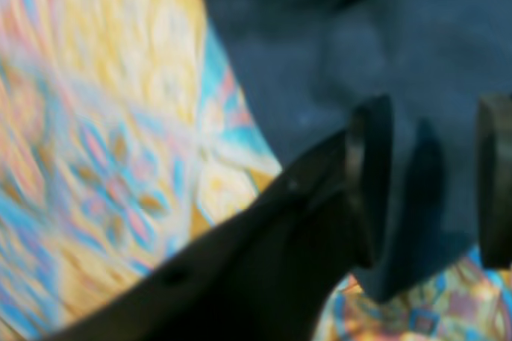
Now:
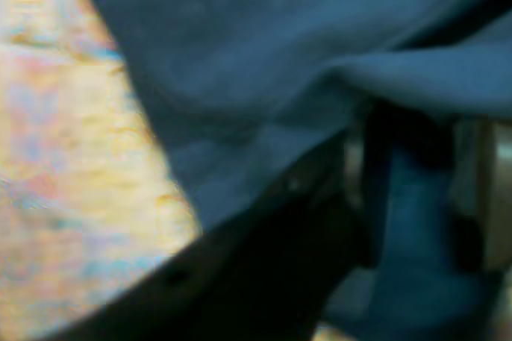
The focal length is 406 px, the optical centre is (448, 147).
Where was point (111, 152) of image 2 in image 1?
[107, 8]
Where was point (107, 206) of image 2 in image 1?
[88, 66]
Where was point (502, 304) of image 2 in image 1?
hidden
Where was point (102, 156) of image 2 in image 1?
[94, 12]
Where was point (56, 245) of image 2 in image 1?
[3, 110]
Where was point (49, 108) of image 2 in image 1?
out of view
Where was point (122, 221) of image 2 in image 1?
[103, 83]
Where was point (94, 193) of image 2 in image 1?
[72, 52]
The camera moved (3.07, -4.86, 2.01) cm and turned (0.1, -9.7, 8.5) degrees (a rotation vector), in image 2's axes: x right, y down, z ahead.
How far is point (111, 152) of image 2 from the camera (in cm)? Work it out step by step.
In image 1: (107, 8)
Lens distortion: small
With the camera's turn undone = (107, 8) rotated by (-0.1, 9.7, -8.5) degrees = (196, 66)
Disparity in y = 66 - 152 = -86 px
Pixels from centre = 66 - 147 = -81 px
Depth = (focal length * move down - pixels from centre * move ahead) / disparity = (406 * (-4.86) - (-81) * 2.01) / (-86) = (-1973.16 - (-162.81)) / (-86) = -1810.35 / (-86) = 21.1 cm
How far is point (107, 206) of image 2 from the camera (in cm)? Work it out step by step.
In image 1: (88, 66)
Lens distortion: too large to triangulate
Depth by eye ~ 22.0 cm
